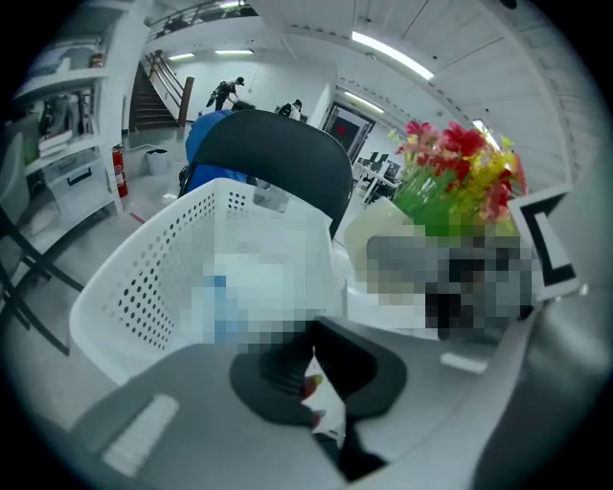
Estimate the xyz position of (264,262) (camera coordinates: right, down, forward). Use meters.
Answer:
(-0.125, 0.049, 0.382)

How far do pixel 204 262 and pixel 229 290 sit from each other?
89mm

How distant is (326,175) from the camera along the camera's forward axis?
32.5 centimetres

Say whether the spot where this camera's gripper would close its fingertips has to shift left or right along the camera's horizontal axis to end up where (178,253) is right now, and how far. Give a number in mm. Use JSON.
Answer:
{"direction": "left", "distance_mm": 232}

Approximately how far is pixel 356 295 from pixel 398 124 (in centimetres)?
583.9

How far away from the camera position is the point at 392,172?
104.87 inches

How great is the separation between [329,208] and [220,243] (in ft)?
0.97

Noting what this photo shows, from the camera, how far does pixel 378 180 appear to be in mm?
2848

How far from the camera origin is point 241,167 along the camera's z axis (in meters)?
0.32

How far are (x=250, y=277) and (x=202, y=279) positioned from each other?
11.9 cm

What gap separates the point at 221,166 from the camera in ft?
1.03

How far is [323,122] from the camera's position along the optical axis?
175.49 inches

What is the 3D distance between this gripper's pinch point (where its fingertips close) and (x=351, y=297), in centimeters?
34.5

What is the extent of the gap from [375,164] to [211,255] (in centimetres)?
383.9

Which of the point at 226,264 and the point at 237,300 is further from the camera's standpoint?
the point at 226,264

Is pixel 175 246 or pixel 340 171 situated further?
pixel 340 171

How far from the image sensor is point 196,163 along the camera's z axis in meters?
0.30

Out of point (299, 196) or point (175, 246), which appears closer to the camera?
point (175, 246)

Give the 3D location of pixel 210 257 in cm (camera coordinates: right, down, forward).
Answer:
(-25.3, 3.3, 32.1)

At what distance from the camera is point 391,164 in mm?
2596

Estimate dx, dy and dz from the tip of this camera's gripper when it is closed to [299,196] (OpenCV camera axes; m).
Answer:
(-0.036, -0.170, 0.230)

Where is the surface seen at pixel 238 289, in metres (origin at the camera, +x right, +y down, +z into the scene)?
(-0.174, 0.107, 0.317)

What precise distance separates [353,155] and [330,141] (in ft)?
21.41

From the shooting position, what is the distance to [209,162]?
30.3cm

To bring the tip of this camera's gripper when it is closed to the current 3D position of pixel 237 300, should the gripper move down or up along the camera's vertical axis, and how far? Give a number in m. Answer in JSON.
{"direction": "down", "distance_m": 0.073}
